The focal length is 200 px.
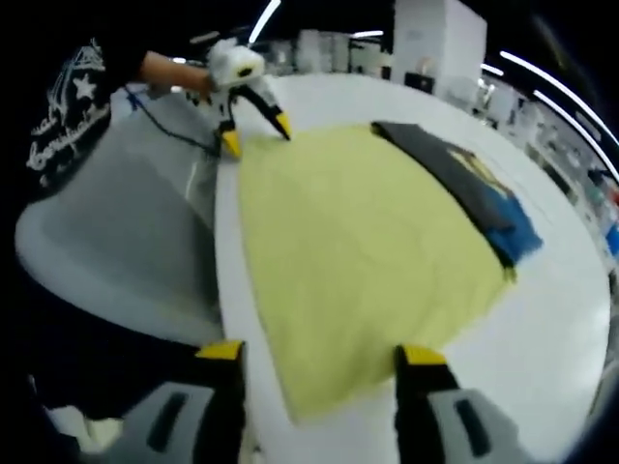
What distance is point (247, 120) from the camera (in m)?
0.391

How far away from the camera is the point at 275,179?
228mm

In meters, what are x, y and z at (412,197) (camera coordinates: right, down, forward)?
(0.108, -0.060, 0.208)

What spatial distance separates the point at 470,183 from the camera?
0.229m

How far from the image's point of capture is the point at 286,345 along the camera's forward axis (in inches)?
4.79

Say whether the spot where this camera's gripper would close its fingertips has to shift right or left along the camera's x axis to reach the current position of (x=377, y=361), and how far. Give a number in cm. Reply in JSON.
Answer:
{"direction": "right", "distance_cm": 2.8}

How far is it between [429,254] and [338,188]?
0.119 metres

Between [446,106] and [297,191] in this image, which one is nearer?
[297,191]

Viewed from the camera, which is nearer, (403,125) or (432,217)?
(432,217)

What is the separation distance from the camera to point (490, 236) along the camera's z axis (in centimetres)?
17.1

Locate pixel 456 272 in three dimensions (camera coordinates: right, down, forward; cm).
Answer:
(12.4, 1.9, 15.1)

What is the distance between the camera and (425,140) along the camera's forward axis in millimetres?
310

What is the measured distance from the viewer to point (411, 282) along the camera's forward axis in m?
0.147

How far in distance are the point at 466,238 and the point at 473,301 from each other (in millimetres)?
73

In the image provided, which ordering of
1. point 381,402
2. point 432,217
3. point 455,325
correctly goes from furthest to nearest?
1. point 432,217
2. point 455,325
3. point 381,402

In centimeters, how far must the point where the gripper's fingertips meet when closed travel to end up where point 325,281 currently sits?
3.9

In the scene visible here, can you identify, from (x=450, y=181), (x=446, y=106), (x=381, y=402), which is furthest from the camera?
(x=446, y=106)

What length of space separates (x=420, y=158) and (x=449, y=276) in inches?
8.00

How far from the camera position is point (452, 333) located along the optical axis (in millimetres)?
120

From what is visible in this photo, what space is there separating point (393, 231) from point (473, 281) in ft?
0.302

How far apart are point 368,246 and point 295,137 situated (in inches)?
9.53

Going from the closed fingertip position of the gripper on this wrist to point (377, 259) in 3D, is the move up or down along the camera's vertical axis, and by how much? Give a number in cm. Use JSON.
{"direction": "up", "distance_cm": 4.8}

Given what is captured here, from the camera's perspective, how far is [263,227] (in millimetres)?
182

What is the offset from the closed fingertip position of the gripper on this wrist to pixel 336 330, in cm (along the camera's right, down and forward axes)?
(0.1, -0.2, 0.0)

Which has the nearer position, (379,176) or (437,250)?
(437,250)

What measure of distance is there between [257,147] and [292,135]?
0.216ft

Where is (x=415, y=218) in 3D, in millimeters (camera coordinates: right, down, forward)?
(99, -32, 188)
